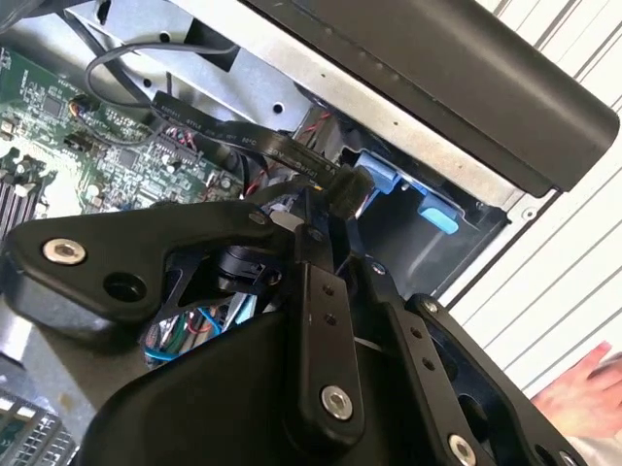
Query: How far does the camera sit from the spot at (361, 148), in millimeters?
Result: 146
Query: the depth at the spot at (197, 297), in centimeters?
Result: 10.2
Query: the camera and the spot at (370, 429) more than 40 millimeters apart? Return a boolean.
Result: True
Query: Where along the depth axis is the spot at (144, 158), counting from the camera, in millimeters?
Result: 288
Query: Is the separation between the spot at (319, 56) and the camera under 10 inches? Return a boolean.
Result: True
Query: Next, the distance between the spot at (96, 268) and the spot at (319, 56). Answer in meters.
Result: 0.088
